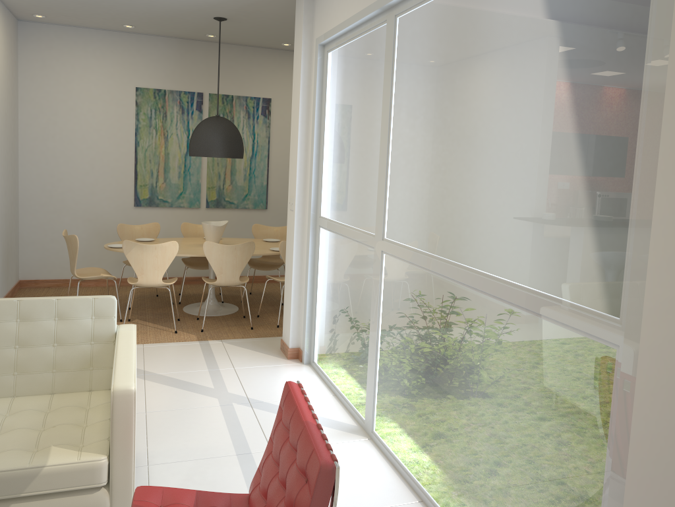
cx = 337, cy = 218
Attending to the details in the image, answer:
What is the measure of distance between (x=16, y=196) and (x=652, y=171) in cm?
702

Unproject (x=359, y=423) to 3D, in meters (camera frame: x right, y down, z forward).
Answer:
(0.15, 1.35, 3.87)

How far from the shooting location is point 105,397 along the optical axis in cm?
303

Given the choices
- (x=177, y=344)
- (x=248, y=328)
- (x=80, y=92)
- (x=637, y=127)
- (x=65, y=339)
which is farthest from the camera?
(x=80, y=92)

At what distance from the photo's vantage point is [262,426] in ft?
12.4

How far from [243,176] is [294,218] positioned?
10.2ft

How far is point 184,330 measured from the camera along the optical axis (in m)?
5.77

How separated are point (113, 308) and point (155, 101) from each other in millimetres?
4772

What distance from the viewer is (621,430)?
1.73 m

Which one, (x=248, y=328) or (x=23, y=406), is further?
(x=248, y=328)

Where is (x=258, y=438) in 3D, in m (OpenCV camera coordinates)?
(-0.49, 1.36, 3.61)

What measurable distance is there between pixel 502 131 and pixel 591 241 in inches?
26.3

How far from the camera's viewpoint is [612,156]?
1.87 m

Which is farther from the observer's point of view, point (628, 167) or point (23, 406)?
point (23, 406)

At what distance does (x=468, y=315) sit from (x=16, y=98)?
20.6 feet

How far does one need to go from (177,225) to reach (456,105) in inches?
221

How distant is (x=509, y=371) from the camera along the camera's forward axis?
236 cm

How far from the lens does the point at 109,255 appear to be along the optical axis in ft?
24.4

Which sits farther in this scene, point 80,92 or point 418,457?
point 80,92

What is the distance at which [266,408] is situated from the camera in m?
4.05

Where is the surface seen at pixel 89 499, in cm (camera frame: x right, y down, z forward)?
(-104, 118, 245)

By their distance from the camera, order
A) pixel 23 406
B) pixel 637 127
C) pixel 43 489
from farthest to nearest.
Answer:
1. pixel 23 406
2. pixel 43 489
3. pixel 637 127

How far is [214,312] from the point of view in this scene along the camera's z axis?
6446 millimetres
